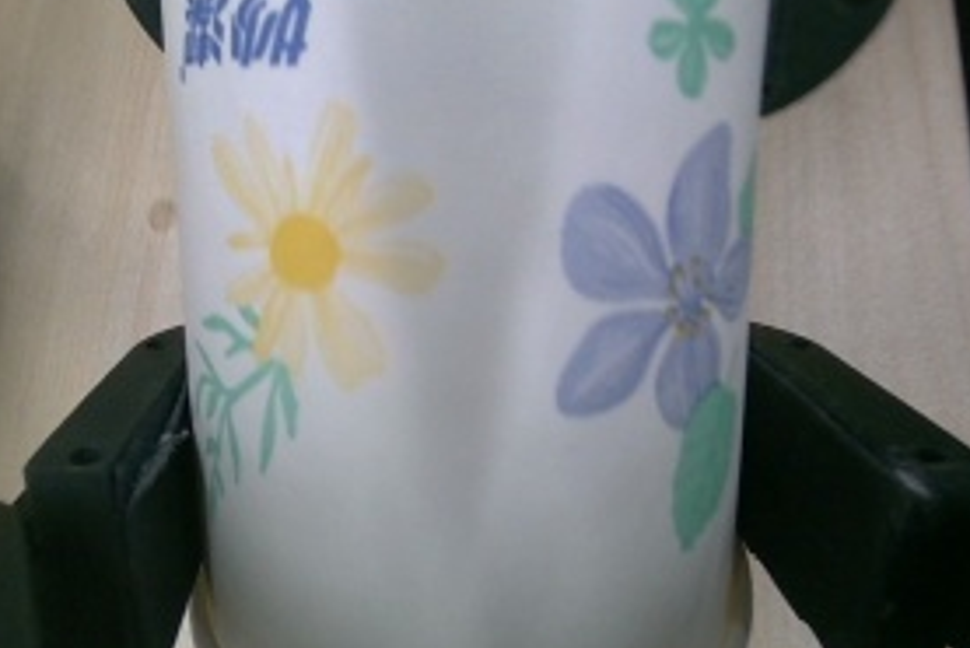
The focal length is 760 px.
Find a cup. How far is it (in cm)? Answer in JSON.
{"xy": [463, 71], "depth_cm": 4.7}
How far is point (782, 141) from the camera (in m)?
0.14
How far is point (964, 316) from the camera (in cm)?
13.2
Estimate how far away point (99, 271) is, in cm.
14.8
